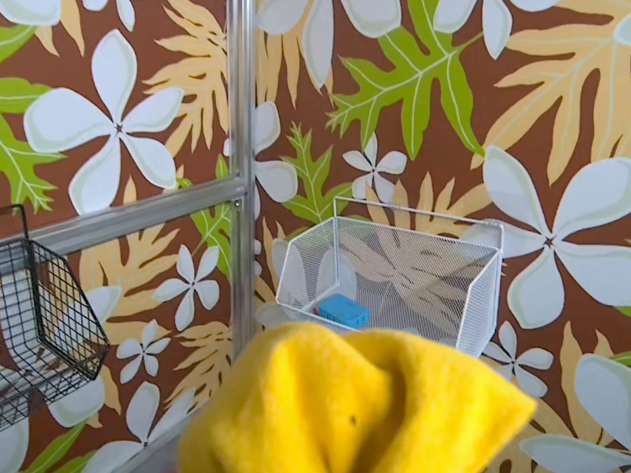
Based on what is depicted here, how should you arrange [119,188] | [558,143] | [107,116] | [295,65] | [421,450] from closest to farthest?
[421,450]
[558,143]
[107,116]
[119,188]
[295,65]

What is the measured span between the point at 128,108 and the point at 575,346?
0.642 meters

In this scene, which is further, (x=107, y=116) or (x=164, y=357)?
(x=164, y=357)

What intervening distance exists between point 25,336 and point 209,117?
0.385 meters

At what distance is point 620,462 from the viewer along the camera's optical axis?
0.586m

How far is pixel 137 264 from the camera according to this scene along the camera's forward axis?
2.345 ft

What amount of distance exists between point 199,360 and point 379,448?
84.7 centimetres

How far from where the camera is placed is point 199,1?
68.1 cm

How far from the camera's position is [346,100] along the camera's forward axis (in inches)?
26.58

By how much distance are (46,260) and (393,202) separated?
453 millimetres

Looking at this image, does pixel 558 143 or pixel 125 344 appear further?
pixel 125 344

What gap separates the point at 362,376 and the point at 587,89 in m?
0.523

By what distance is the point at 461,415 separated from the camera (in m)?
0.082

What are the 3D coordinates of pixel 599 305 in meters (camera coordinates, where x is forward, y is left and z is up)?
(0.546, -0.334, -0.075)

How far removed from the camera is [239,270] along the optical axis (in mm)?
899

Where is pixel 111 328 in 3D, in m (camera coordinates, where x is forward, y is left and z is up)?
(0.705, 0.301, -0.127)

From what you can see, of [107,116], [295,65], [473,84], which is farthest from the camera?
[295,65]

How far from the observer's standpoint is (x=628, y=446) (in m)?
0.575

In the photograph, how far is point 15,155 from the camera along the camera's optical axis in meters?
0.533

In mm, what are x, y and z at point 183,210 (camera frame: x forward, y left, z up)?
(743, 206, 39)

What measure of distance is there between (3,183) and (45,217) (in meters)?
0.061

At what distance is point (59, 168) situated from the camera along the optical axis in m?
0.576

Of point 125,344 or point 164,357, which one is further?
point 164,357
